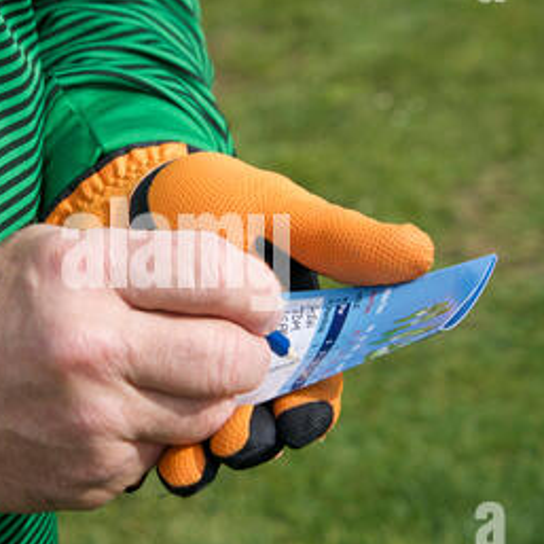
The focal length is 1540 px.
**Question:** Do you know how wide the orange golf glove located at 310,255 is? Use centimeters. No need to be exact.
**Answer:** 12 cm

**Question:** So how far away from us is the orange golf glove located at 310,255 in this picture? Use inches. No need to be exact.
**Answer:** 20 in

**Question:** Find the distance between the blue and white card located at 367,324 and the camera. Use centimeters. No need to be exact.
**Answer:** 51 cm

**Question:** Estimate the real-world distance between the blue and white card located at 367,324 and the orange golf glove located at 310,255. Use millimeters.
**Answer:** 30 mm

